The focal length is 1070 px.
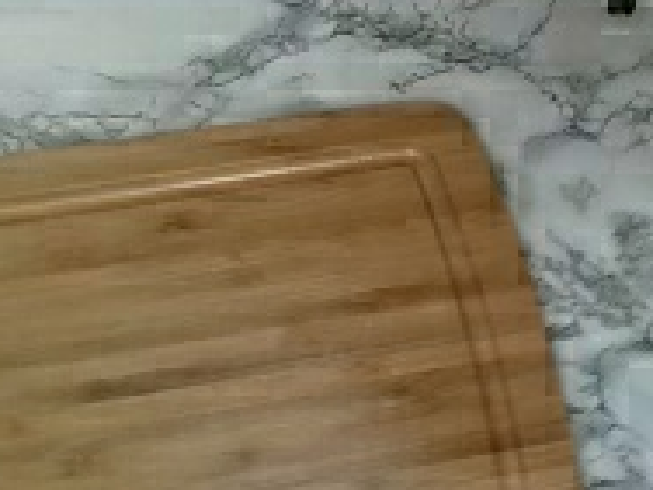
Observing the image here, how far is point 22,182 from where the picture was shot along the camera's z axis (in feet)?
1.232

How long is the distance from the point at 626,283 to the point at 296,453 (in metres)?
0.129

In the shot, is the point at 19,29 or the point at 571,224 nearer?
the point at 571,224

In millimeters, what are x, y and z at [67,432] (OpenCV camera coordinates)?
(-81, 59, 357)

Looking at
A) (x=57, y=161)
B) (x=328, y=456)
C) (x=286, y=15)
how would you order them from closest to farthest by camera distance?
(x=328, y=456)
(x=57, y=161)
(x=286, y=15)

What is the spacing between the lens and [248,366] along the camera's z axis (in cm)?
35.7

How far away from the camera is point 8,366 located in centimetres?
36.2

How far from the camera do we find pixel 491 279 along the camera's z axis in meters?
0.358

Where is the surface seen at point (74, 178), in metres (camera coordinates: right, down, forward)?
(-0.084, -0.023, 0.374)

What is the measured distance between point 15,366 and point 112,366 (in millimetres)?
30

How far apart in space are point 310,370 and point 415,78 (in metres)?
0.116

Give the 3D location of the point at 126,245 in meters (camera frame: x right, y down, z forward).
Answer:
(-0.066, 0.000, 0.369)

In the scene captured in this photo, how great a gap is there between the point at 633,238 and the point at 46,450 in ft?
0.684

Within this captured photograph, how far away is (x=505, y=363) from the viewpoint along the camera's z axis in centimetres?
35.2

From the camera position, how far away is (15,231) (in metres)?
0.372

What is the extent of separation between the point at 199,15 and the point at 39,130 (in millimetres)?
71

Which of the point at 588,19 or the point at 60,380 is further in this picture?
the point at 588,19

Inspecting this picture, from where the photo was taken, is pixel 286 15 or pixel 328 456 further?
pixel 286 15

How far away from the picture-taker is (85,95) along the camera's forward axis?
1.318ft

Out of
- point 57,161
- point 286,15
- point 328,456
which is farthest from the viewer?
point 286,15

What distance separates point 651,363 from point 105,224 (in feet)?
0.630

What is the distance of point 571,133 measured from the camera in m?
0.385

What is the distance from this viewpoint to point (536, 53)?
15.47 inches
